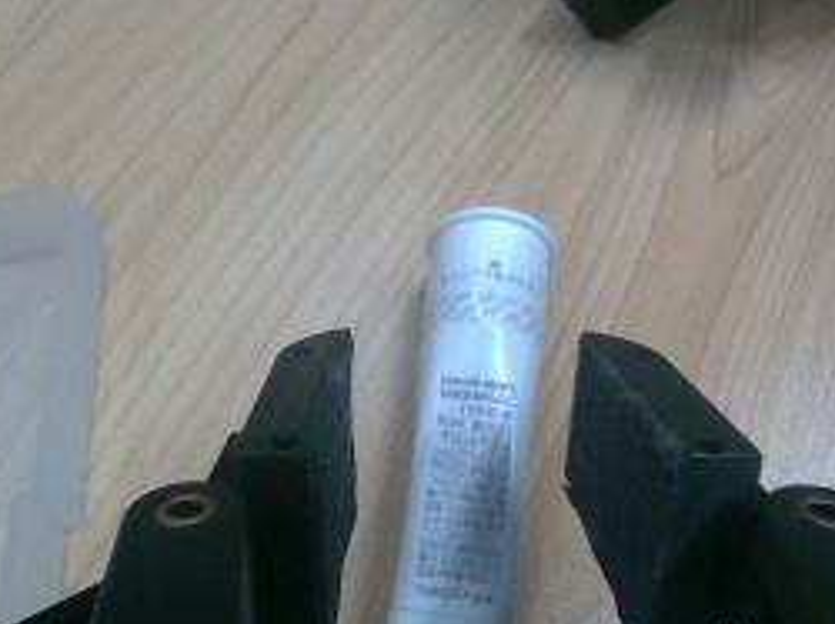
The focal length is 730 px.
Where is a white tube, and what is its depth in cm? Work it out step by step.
Location: (475, 455)
Endpoints: (415, 447), (525, 460)
Size in pixels = √((525 − 415)² + (460 − 447)²) = 111 px
True size ≈ 1.8 cm
Distance from the camera = focal length × true size / size in pixels = 730 × 1.8 / 111 = 11.8 cm
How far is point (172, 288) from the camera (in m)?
0.167
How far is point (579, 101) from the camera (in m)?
0.189
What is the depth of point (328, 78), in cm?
20.0
